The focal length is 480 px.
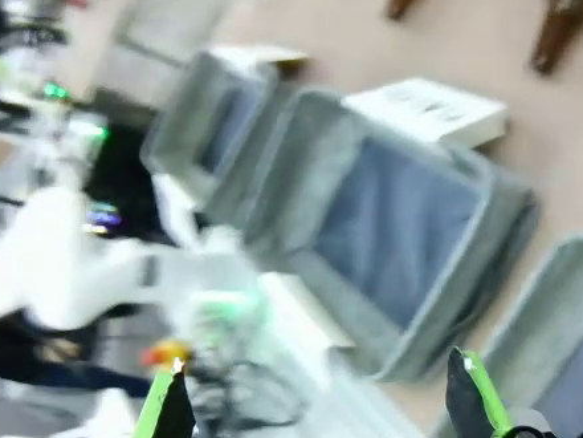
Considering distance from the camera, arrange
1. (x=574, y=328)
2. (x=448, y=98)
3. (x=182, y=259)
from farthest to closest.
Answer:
(x=182, y=259)
(x=448, y=98)
(x=574, y=328)

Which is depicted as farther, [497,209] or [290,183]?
[290,183]

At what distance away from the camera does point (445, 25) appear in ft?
1.651

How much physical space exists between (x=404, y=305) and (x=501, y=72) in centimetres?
25.3

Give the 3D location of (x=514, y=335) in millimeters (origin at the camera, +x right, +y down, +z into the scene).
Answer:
(151, 76, 296)

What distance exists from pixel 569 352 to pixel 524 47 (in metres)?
0.285

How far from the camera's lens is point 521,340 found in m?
0.305

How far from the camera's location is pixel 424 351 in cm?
37.6

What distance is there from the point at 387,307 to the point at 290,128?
0.215 meters

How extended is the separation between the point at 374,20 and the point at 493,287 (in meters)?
0.395

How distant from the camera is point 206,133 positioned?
76.6cm

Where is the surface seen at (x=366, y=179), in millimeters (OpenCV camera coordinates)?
(81, -43, 519)

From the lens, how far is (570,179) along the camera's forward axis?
1.177 feet

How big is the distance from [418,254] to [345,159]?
0.443 ft

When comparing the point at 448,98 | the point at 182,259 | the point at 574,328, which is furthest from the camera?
the point at 182,259

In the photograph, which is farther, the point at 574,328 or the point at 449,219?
the point at 449,219

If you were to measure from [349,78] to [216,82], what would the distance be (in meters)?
0.222

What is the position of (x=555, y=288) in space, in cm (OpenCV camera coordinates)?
(17.9, 4.4, 29.1)

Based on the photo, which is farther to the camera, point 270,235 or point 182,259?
point 182,259

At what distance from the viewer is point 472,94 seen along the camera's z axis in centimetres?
46.3

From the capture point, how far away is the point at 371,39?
1.999 feet

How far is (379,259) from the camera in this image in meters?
0.501

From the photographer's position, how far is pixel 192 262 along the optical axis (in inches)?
33.19
